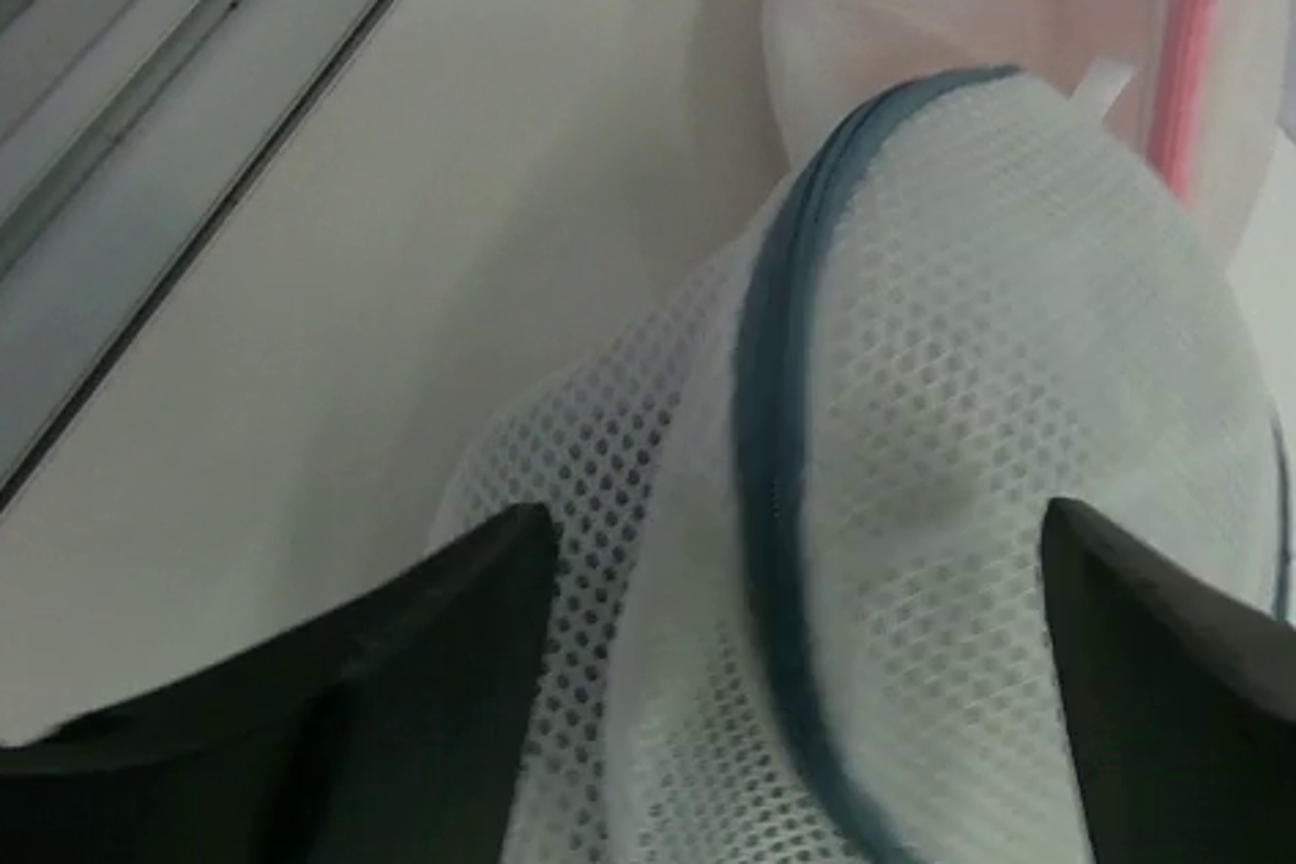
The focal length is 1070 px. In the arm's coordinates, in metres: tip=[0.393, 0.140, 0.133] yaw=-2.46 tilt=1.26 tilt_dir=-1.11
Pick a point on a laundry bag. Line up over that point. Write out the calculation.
Laundry bag: pixel (799, 739)
Going straight down, the gripper lands at: (791, 530)
Gap right in the image ≈ 0.004 m
Gap up in the image ≈ -0.027 m
Image right, in the arm's axes = (cos(yaw), sin(yaw)) = (cos(-2.46), sin(-2.46)) = (-0.777, -0.630)
Image up, in the arm's axes = (-sin(yaw), cos(yaw)) = (0.630, -0.777)
Move = gap right × image right + gap up × image up = 0.004 × (-0.777, -0.630) + (-0.027) × (0.630, -0.777) = (-0.020, 0.018) m
New position = tip + move = (0.393, 0.140) + (-0.020, 0.018) = (0.373, 0.158) m
Distance to move = √((-0.020)² + 0.018²) = 0.027 m
Already lined up (within 0.02 m)? 0.027 ≥ 0.02, so no
